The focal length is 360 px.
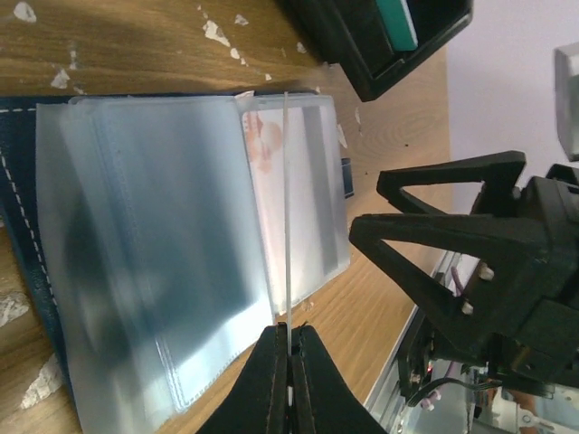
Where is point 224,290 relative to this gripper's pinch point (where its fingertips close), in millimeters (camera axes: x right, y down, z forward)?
(-23, -9, 32)

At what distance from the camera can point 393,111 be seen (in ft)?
1.08

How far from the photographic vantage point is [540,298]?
0.14m

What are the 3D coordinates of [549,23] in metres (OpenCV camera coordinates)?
(0.370, -0.280, 0.498)

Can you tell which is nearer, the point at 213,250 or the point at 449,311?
the point at 213,250

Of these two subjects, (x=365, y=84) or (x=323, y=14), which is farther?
(x=365, y=84)

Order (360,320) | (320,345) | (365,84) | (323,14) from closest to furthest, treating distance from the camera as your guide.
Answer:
1. (320,345)
2. (323,14)
3. (365,84)
4. (360,320)

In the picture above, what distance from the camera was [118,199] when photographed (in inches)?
3.70

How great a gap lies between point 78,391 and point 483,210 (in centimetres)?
20.4

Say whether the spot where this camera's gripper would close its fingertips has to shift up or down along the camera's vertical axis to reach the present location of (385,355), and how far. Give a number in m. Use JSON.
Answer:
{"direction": "down", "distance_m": 0.089}

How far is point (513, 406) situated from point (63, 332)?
4.864ft

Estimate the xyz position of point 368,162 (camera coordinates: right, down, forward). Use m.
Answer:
(0.063, -0.046, 0.277)

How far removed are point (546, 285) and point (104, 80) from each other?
170 mm

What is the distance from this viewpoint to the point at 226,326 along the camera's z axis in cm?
12.7

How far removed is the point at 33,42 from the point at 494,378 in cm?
43.4

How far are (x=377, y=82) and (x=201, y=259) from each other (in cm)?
13.6

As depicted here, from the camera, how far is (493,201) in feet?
0.64

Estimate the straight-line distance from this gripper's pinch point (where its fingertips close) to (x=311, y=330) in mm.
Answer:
12

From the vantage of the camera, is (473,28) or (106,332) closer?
(106,332)

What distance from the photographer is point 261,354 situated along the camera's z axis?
0.244 feet

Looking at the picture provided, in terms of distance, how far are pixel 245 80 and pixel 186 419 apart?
0.14 m

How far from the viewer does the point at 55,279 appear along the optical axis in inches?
3.52

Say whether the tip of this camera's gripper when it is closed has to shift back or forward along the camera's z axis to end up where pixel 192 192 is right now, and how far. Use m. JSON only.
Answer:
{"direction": "forward", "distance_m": 0.020}

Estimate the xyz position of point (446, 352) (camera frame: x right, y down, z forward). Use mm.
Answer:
(177, 147, 395)

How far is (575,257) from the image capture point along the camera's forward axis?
0.13m

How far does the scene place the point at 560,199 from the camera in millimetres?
158

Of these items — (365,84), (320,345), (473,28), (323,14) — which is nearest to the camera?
(320,345)
